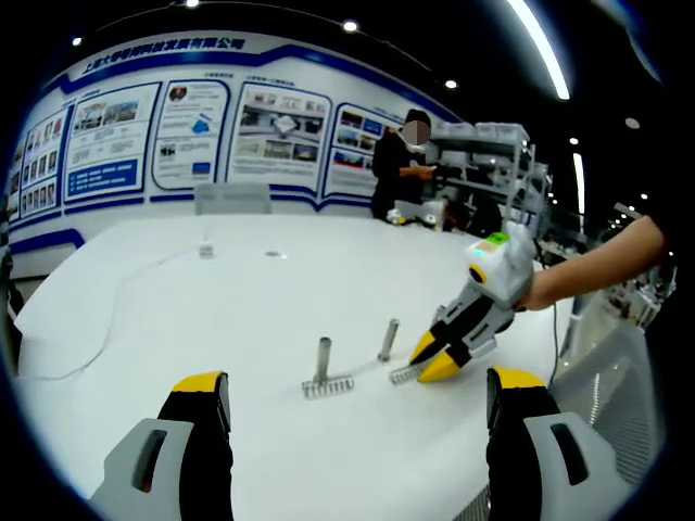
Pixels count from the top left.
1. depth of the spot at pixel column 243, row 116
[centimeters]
159.2
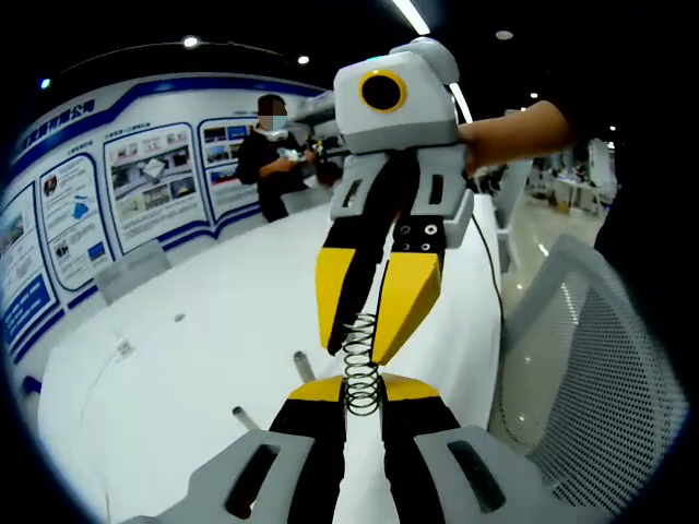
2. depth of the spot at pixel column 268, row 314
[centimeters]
40.3
